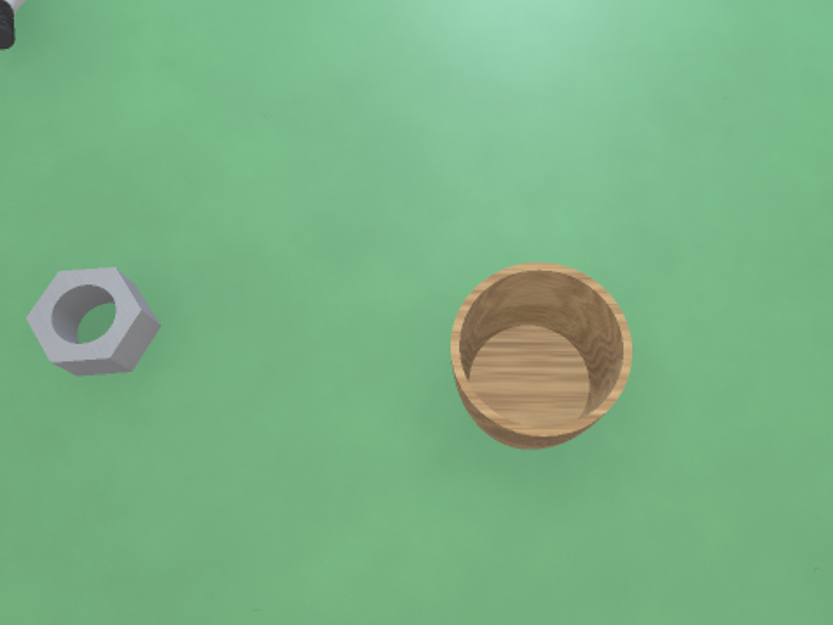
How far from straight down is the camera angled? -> approximately 20°
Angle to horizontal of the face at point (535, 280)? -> approximately 89°
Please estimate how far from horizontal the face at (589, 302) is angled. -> approximately 88°
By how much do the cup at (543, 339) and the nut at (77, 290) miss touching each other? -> approximately 13 centimeters
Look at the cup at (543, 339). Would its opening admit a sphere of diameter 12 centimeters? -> no
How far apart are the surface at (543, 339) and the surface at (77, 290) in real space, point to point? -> approximately 19 centimeters
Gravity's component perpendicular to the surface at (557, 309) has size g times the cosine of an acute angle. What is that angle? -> approximately 85°
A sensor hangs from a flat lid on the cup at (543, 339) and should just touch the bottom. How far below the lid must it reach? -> approximately 5 centimeters
